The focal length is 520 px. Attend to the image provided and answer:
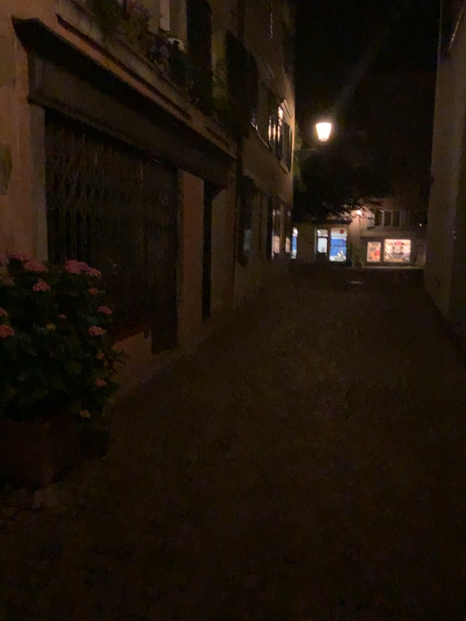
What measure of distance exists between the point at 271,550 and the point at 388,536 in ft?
1.92

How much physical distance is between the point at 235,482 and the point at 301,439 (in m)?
0.81

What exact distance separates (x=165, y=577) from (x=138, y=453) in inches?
48.3

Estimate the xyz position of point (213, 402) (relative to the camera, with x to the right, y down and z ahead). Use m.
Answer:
(-0.16, 0.86, 4.48)

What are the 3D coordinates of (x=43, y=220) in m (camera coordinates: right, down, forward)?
(-1.27, -0.56, 3.48)

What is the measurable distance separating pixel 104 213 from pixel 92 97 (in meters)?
0.94

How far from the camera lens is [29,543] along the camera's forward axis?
2.48m

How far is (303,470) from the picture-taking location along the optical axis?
10.8ft

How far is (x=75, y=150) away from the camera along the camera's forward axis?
3.98m

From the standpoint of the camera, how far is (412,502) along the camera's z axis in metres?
2.85

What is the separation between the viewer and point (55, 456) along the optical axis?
305 centimetres

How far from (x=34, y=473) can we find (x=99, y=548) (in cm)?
76

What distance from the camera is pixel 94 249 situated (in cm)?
430

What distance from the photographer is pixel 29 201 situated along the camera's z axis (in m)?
3.31

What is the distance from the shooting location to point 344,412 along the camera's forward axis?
4.27 m

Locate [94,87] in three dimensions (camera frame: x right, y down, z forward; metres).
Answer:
(-1.06, -1.67, 3.99)

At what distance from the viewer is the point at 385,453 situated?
11.4 ft

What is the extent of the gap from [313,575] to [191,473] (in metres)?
1.14
